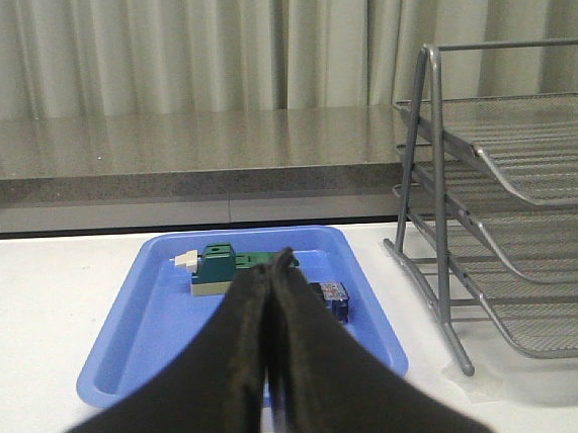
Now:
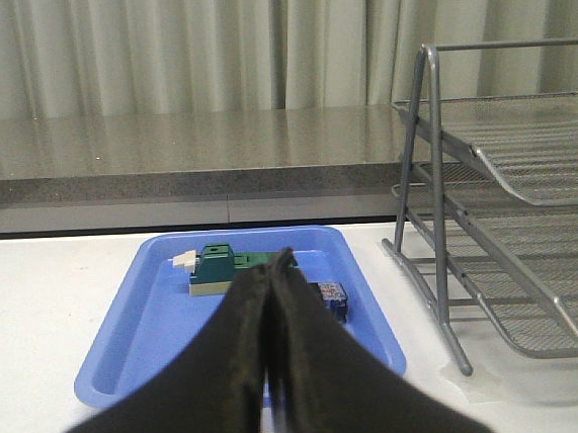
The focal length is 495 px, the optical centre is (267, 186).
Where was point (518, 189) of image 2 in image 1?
[520, 189]
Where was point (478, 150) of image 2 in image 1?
[479, 150]
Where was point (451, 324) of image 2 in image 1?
[453, 324]
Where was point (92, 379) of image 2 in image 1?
[94, 379]
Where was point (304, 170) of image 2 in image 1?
[305, 170]
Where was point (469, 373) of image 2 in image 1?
[470, 373]
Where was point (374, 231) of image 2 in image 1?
[375, 231]
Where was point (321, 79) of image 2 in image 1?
[322, 79]
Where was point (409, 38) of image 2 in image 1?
[410, 39]
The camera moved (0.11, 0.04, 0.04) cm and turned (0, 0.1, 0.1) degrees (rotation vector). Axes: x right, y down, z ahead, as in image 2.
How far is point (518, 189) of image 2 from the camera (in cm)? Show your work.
Match in image 1: (520, 189)
Lens distortion: small
Corrected for the turn = (520, 189) rotated by (0, -0.1, -0.1) degrees = (519, 189)
Shift in x = 519 - 518 = 1 px, too small to triangulate
Depth ~ 37.0 cm
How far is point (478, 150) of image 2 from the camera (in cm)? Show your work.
Match in image 1: (479, 150)
Lens distortion: small
Corrected for the turn = (479, 150) rotated by (0, -0.1, -0.1) degrees = (478, 150)
Shift in x = 478 - 478 = 0 px, too small to triangulate
Depth ~ 39.0 cm
